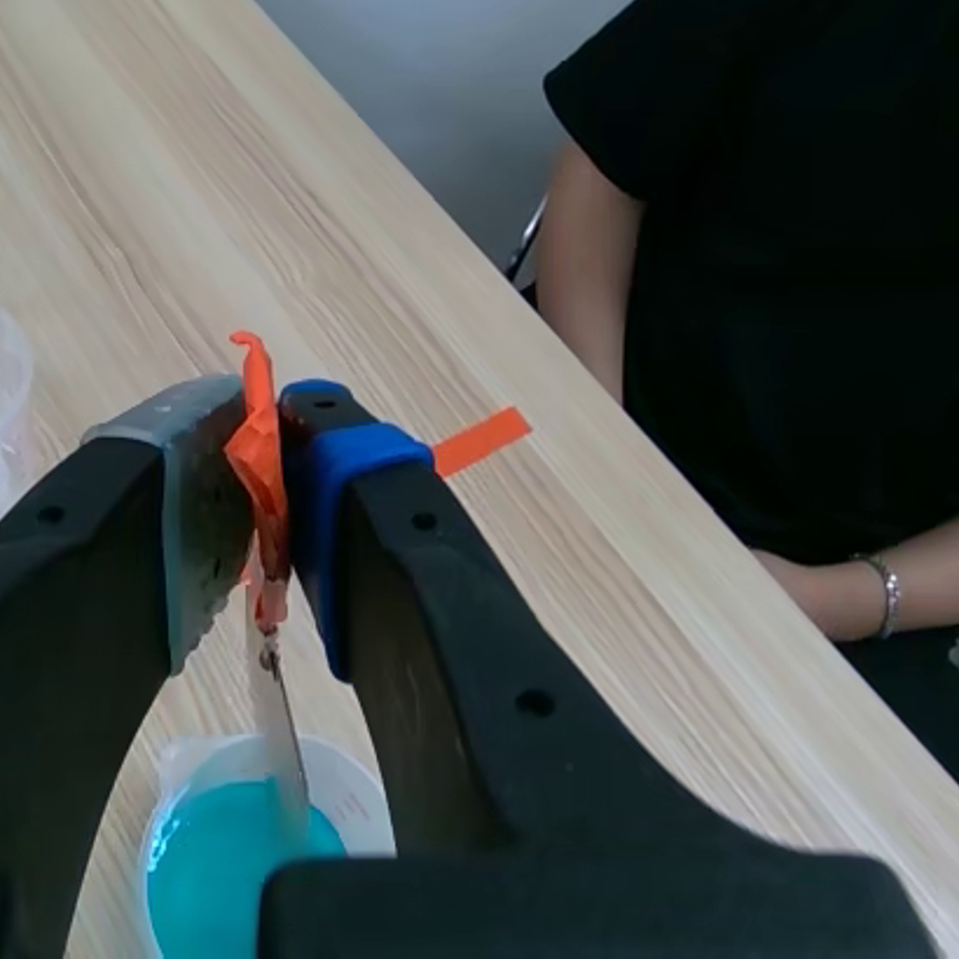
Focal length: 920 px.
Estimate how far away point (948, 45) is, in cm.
56.1
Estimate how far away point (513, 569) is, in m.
0.487
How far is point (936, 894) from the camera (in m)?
0.429
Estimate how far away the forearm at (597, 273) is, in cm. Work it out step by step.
Actual size ≈ 7.3 cm
Edge pixels: (539, 267), (630, 277)
Size in the image = sqrt((630 - 539)^2 + (277 - 267)^2) = 92 px
Depth = focal length * actual size / size in the image = 920 * 7.3 / 92 = 73.0 cm
